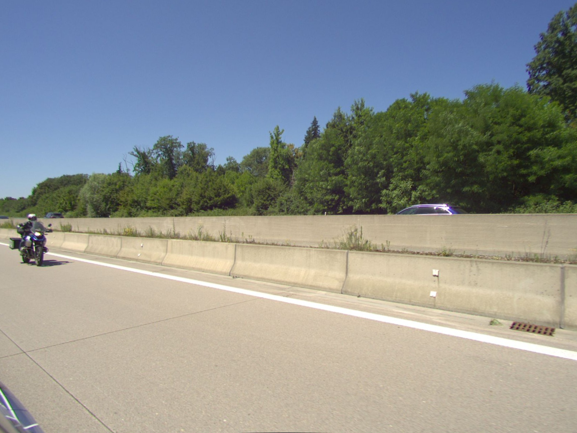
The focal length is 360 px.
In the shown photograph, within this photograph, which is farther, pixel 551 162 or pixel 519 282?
pixel 551 162

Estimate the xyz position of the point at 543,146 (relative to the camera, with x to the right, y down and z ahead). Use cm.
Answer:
(1907, -509, 2696)

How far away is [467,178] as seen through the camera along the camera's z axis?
1096 inches

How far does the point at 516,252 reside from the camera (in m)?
7.28

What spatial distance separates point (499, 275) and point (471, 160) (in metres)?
24.6

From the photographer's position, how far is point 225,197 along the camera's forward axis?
5219 cm

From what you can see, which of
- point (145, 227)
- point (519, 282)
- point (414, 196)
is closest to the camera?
point (519, 282)

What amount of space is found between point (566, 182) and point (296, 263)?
27.4 meters

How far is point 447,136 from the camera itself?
2842 centimetres

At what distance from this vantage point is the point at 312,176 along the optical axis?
36.8 metres

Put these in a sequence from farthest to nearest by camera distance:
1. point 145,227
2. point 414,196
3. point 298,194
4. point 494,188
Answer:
point 298,194, point 414,196, point 494,188, point 145,227

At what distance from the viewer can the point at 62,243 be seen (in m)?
18.9

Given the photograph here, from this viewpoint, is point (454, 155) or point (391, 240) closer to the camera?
point (391, 240)

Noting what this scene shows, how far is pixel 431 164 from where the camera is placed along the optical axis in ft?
91.0

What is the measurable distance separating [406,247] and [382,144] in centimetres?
2769

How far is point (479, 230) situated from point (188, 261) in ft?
25.9

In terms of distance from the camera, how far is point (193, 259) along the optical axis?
1085 cm

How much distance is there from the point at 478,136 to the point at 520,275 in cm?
2402

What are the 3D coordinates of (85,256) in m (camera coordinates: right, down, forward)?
(-8.73, 1.67, 15.42)

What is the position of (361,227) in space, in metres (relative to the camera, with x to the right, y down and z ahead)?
(1.96, 0.29, 9.70)

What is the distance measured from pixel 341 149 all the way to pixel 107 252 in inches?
1074

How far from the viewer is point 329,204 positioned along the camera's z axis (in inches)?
1398

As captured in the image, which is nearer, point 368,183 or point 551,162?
point 551,162
